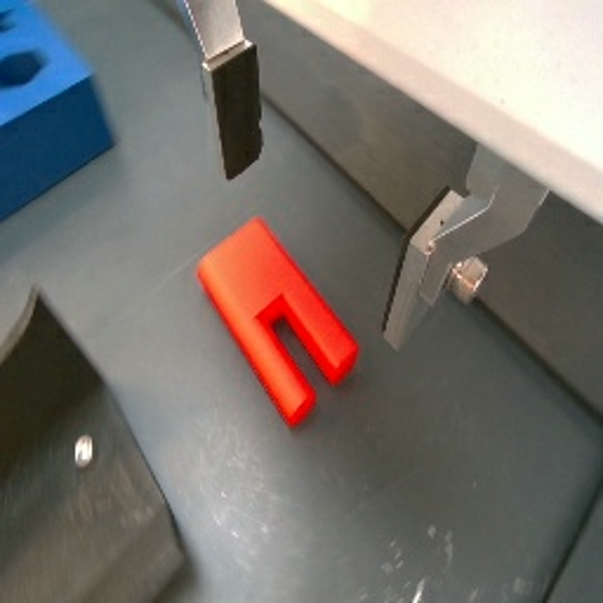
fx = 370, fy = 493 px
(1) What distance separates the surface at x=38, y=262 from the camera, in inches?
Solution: I'd say 10.5 inches.
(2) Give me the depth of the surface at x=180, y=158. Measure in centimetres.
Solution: Depth: 31.4 centimetres.
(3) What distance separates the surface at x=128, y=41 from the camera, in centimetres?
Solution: Somewhere near 39.7 centimetres.
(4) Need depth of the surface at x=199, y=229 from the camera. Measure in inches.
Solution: It's 11.0 inches away.
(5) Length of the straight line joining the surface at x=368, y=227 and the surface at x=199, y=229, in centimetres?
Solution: 12.9 centimetres
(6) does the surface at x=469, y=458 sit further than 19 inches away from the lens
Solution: nope
